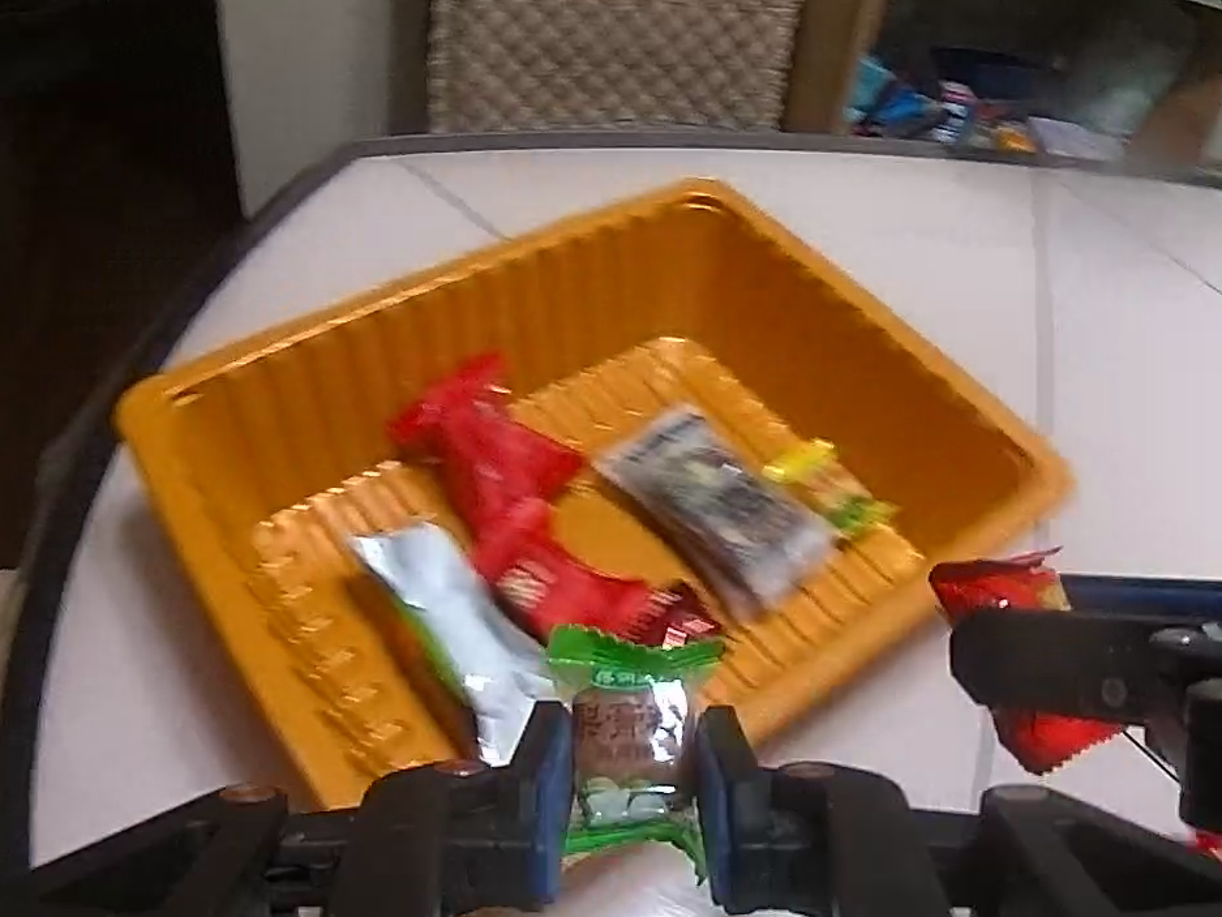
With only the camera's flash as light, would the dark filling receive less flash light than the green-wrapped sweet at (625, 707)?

yes

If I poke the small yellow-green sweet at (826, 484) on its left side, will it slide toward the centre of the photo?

no

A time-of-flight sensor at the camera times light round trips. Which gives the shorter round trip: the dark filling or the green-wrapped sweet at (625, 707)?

the green-wrapped sweet

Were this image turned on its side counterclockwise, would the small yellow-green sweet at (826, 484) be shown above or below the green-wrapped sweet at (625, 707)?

above

